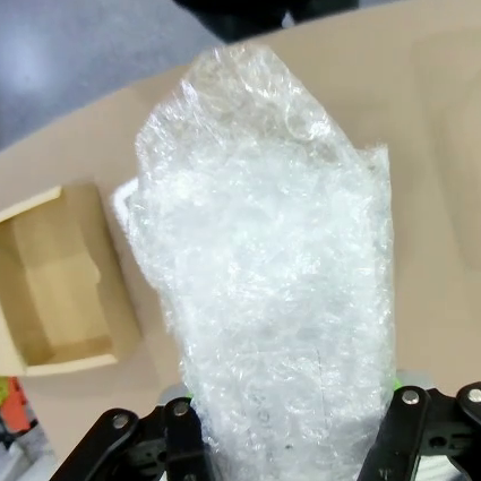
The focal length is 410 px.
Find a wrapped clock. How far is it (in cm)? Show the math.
Location: (267, 264)
Opposite edges: (143, 271), (392, 265)
Apparent size = √((392 − 143)² + (271 − 265)²) = 249 px
Physical size ≈ 5.8 cm
Depth = focal length × physical size ÷ apparent size = 410 × 5.8 ÷ 249 = 9.6 cm
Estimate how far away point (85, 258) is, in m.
0.569
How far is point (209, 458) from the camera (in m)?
0.085
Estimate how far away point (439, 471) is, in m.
0.722
